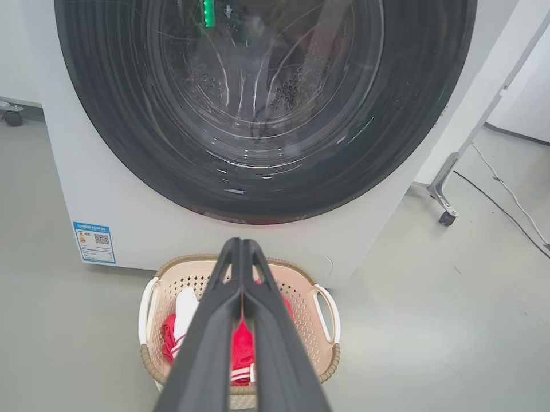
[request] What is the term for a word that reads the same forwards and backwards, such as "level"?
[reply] A palindrome
[request] Which of the two, the point at (401, 357) or the basket @ (327, 365), is further from the camera?
[reply] The point at (401, 357) is more distant.
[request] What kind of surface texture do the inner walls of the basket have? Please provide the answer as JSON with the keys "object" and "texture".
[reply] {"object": "basket", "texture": "perforated with small holes"}
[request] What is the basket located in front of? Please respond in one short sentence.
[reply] The basket is in front of a white washing machine.
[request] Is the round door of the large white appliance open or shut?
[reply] Shut
